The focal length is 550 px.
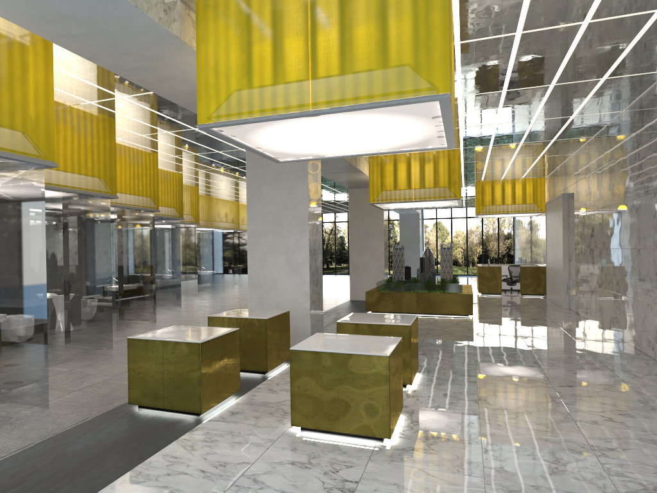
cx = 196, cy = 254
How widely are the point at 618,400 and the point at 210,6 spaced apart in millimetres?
8789

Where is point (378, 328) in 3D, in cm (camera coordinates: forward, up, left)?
(976, -131, -326)

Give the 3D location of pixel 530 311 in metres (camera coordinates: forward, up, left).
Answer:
(20.85, -2.16, -12.74)

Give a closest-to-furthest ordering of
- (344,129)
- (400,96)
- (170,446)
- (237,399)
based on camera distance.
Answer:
(400,96)
(170,446)
(344,129)
(237,399)

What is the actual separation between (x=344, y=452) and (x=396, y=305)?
14.7 m

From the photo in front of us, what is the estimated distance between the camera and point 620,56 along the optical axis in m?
10.0

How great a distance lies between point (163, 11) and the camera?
7029 mm

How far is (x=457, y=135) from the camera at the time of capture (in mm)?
16748

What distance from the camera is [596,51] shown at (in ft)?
31.6

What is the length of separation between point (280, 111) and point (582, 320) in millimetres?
17005

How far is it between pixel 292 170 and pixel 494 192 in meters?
19.5

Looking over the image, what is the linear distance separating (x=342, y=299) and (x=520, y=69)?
682 inches

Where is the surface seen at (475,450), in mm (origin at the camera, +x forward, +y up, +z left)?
(6689, -2394, -3415)

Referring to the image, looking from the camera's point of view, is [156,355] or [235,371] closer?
[156,355]

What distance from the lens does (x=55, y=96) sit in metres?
12.0

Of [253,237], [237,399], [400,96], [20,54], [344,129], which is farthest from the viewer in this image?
[253,237]

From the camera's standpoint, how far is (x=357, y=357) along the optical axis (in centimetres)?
701

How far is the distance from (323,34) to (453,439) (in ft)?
17.6

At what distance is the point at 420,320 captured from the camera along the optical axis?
18.9m

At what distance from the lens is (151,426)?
779 cm

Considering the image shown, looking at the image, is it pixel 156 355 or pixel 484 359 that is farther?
pixel 484 359

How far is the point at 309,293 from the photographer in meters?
13.4

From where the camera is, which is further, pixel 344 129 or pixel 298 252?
pixel 298 252
